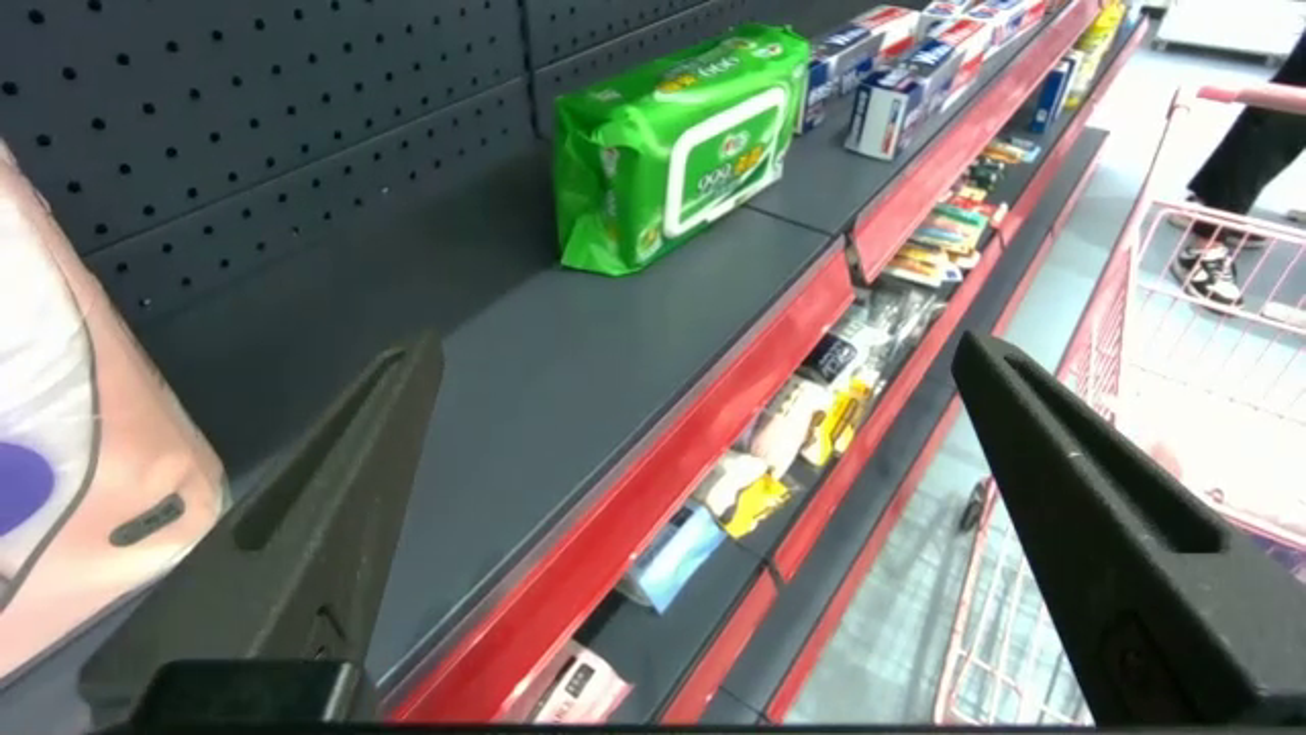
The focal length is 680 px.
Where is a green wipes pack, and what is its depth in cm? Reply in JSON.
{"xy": [676, 143], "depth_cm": 39.2}
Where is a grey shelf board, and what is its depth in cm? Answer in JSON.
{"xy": [592, 388], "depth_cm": 36.5}
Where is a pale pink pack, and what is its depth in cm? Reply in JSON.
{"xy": [92, 460], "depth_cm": 24.6}
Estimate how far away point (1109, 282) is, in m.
0.833
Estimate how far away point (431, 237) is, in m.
0.486
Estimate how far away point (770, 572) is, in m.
0.759
